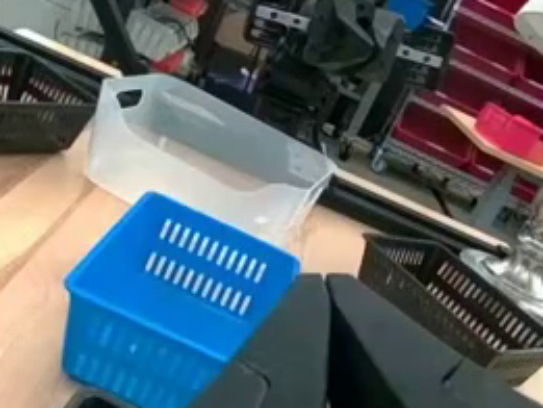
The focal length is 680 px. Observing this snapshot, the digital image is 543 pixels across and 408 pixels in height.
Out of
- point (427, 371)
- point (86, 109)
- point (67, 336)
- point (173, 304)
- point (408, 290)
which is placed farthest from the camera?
point (86, 109)

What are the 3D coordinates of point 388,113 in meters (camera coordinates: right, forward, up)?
(0.796, 4.628, 0.624)

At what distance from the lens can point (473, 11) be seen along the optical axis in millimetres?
4343

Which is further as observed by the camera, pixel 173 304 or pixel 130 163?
pixel 130 163

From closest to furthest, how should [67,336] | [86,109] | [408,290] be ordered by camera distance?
[67,336] → [408,290] → [86,109]

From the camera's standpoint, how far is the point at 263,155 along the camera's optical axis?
26.28 inches

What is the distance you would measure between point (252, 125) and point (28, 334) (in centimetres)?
35.1

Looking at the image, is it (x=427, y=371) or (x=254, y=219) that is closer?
(x=427, y=371)

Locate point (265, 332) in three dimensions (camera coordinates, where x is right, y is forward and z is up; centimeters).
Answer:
(-0.1, 8.2, -1.5)

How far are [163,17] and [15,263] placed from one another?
2666 millimetres

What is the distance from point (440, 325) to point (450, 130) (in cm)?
435.7

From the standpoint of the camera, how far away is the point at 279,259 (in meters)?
0.451

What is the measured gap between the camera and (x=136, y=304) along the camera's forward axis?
1.392 feet

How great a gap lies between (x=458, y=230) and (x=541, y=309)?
0.189m

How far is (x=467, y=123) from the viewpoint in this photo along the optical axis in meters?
2.746

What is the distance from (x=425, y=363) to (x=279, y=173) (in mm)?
598

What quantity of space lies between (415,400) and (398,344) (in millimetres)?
13

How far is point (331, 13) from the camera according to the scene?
1.799 ft

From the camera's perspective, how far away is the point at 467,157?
4.713m

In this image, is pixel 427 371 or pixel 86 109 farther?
pixel 86 109

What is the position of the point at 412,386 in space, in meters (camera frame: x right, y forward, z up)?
(0.014, 0.069, -0.018)

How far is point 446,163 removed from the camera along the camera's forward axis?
4735 millimetres

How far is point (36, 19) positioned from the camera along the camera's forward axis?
162.34 inches
